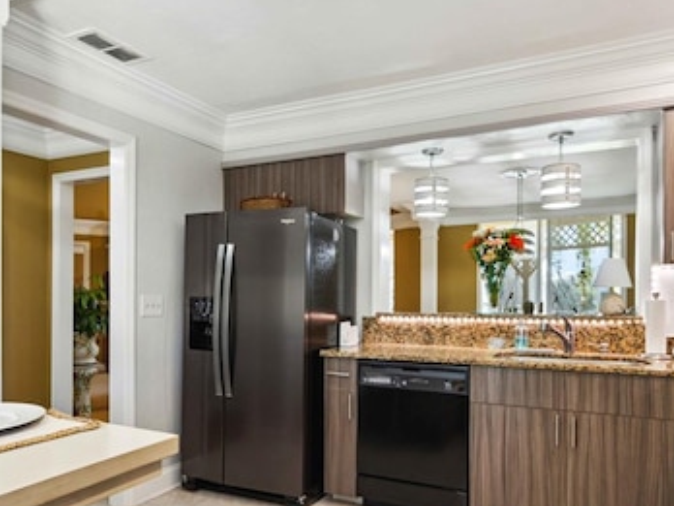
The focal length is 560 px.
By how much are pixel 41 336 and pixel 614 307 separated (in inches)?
167

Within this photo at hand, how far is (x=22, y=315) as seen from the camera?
435 cm

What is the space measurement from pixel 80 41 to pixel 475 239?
263 centimetres

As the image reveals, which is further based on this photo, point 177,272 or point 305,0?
point 177,272

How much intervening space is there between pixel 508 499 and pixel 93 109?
3119 millimetres

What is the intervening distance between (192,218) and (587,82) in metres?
2.46

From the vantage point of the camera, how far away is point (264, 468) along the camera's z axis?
332 centimetres

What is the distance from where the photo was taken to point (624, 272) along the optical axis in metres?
3.38

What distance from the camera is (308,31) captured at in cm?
292

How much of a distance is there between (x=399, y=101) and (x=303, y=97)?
0.65 meters

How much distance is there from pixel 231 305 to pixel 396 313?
118 cm

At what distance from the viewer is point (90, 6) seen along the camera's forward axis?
2677 mm

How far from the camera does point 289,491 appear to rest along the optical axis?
3234 millimetres

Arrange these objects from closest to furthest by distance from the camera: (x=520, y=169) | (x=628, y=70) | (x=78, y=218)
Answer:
(x=628, y=70)
(x=520, y=169)
(x=78, y=218)

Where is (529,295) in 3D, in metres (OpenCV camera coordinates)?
(1.22, 0.28, 3.60)

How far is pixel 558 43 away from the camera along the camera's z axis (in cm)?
305

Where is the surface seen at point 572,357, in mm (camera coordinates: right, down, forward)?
(1314, 595, 3162)

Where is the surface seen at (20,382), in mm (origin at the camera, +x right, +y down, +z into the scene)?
(-2511, 1033, 4293)

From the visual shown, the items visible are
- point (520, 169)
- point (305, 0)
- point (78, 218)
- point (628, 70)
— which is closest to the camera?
point (305, 0)

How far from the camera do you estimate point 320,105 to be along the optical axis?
384 cm

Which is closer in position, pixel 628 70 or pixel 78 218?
pixel 628 70

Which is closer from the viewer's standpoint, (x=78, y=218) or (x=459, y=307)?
(x=459, y=307)

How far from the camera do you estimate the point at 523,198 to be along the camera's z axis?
12.2 ft
